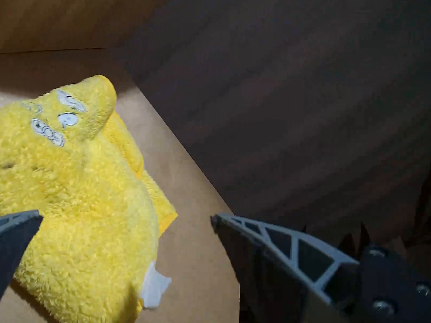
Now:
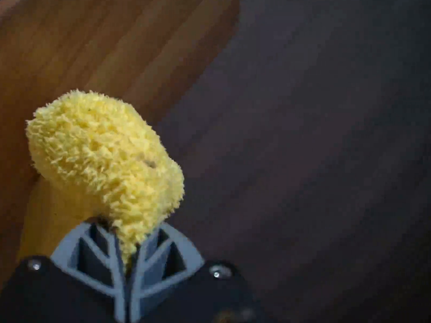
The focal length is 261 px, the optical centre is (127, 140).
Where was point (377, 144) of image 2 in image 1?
[376, 57]
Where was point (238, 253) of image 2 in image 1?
[228, 131]
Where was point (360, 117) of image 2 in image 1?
[366, 27]
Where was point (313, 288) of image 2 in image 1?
[289, 172]
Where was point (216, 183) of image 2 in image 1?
[221, 64]
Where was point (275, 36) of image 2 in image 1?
out of view
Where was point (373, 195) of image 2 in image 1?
[361, 101]
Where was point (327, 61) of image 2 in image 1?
out of view
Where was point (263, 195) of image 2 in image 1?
[263, 81]
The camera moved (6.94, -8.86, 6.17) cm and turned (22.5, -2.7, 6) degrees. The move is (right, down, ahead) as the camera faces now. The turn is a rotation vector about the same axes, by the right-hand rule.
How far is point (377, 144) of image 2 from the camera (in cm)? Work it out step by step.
Same point in image 1: (376, 57)
Lens distortion: too large to triangulate
Estimated depth ~ 71.7 cm
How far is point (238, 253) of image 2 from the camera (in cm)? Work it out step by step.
Same point in image 1: (228, 131)
Lens distortion: too large to triangulate
Estimated depth ~ 87.0 cm
